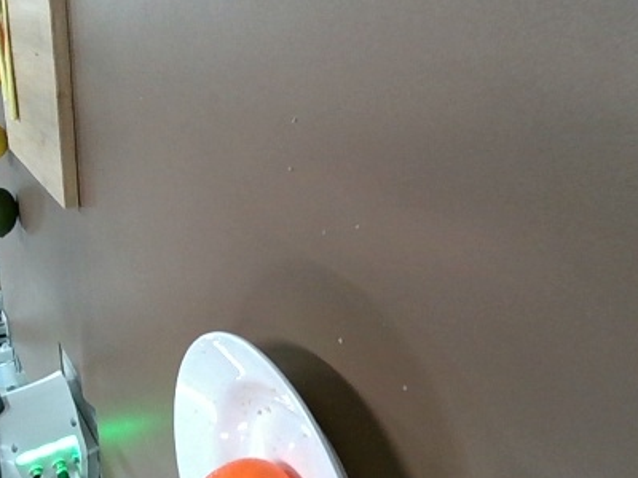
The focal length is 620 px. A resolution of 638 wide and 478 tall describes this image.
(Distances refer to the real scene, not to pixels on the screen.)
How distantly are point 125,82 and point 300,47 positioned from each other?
10.52 inches

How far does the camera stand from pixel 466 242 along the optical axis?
23.1 cm

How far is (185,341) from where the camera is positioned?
484mm

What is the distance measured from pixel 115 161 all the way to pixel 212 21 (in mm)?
238

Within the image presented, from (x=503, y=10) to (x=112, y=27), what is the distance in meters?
0.410

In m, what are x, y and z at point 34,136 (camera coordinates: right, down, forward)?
(-0.354, -0.127, 0.777)

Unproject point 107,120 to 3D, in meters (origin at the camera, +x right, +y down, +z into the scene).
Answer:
(-0.193, -0.108, 0.573)

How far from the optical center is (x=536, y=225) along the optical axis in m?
0.205

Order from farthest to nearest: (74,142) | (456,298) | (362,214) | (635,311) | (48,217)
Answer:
(48,217) > (74,142) > (362,214) > (456,298) > (635,311)

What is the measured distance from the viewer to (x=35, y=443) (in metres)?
0.811

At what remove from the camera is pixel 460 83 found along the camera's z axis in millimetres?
225

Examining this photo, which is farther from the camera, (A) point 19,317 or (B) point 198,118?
(A) point 19,317

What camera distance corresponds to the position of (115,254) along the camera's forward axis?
60.9cm

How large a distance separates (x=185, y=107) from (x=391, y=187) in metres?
0.215

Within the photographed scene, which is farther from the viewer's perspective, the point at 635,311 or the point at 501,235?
the point at 501,235

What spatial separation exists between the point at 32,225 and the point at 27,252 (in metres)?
0.088

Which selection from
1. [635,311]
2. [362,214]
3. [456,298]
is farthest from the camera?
[362,214]

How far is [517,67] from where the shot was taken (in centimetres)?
20.5

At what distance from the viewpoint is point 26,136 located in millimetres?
817

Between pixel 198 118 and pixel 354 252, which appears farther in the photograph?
pixel 198 118

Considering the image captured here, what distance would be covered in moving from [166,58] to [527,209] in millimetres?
315

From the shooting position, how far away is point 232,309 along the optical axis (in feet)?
1.333

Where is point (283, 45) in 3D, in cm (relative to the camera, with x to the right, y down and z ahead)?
(-1.8, -9.7, 31.8)
